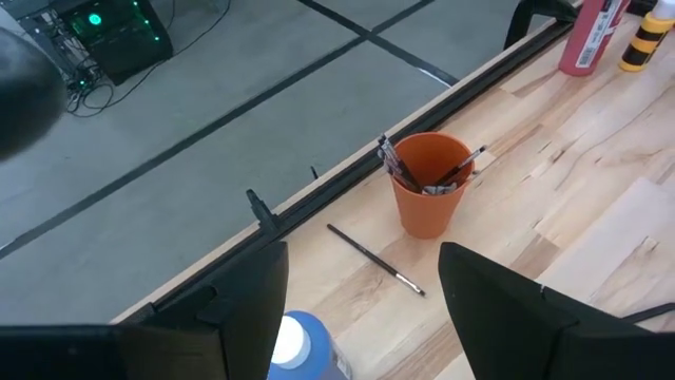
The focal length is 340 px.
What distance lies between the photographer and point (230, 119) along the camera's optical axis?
1.95 meters

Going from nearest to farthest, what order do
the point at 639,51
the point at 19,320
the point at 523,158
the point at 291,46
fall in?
the point at 523,158 < the point at 639,51 < the point at 19,320 < the point at 291,46

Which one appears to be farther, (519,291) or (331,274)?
(331,274)

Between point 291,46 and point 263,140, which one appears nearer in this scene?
point 263,140

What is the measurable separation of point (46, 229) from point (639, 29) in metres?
2.26

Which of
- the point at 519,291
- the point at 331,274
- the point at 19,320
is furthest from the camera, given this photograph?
the point at 19,320

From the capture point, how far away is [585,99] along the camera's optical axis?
49.0 cm

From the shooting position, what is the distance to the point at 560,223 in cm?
38.8

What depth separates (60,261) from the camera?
5.071 ft

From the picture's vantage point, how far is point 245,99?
204.0cm

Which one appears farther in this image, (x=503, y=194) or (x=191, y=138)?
(x=191, y=138)

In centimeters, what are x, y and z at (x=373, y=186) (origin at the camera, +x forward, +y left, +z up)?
(45.6, -4.6, 0.9)

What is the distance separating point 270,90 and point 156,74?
0.92 metres

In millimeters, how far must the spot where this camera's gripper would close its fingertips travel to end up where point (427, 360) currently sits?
271

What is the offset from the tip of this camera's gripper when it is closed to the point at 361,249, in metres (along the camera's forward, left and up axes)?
(0.293, -0.015, -0.047)

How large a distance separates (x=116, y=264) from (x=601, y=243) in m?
1.71

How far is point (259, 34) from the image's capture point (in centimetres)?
246.1

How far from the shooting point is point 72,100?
232.0 cm

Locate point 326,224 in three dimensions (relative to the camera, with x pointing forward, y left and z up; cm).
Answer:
(43.3, 1.7, -3.9)

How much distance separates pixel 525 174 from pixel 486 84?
173 mm

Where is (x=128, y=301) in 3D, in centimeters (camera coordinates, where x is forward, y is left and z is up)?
(137.6, 86.0, -43.9)

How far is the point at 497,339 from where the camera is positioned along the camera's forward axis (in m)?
0.08

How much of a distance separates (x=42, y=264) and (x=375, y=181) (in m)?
1.81

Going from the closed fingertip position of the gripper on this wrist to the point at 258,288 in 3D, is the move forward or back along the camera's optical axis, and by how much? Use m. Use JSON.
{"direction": "back", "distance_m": 0.036}

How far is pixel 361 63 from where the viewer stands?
81.60 inches

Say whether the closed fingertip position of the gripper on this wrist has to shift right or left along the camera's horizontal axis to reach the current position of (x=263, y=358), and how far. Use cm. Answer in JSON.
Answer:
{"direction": "left", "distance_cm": 2.8}

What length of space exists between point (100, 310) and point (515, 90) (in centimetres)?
162.7
